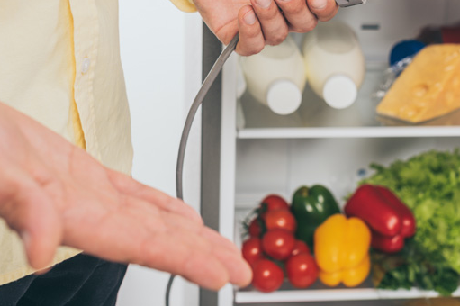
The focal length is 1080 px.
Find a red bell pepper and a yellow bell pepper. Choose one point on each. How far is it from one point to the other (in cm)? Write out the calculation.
Red bell pepper: at (382, 211), depth ≈ 166.1 cm
Yellow bell pepper: at (342, 250), depth ≈ 162.9 cm
Difference in the image plane ≈ 8.4 cm
Depth difference = 166.1 − 162.9 = 3.2 cm
Total distance = √(difference in the image plane² + depth difference²) = √(8.4² + 3.2²) = 9.0 cm
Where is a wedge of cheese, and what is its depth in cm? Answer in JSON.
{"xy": [430, 85], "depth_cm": 163.8}
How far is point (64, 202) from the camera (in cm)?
90.1
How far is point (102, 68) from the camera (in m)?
1.19
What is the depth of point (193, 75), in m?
1.53
